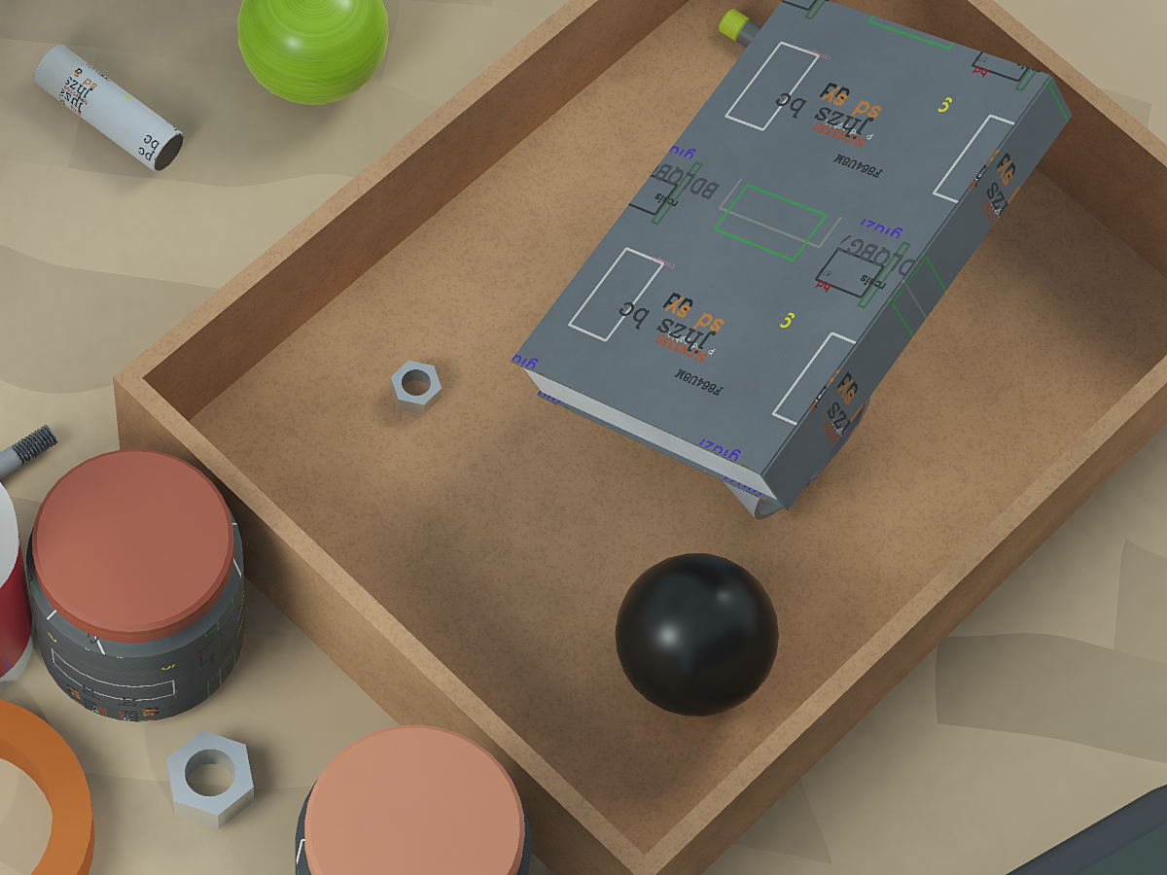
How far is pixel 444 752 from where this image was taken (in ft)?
4.325

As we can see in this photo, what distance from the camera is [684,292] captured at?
1.449 m

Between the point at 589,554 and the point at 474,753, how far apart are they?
20.4 cm

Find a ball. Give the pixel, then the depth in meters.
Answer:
[696, 635], 1.425 meters

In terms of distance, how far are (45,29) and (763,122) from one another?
0.342 m

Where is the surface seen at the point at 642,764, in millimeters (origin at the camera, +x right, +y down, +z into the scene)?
(24, 134, 1467)

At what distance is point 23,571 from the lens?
1415mm

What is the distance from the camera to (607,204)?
1581 millimetres

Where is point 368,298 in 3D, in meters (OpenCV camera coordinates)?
(-0.093, -0.060, 1.551)

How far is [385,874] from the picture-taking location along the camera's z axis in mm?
1296

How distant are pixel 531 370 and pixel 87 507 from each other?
192 mm

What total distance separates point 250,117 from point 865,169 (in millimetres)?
302

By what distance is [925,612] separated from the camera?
1.427m

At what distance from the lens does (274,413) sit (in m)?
1.524

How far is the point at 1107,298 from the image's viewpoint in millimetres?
1579

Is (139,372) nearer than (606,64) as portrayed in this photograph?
Yes

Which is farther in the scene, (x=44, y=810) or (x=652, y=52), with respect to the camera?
(x=652, y=52)

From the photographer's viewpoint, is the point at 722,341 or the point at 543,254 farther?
the point at 543,254

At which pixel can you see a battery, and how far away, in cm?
(108, 108), 156.4 cm
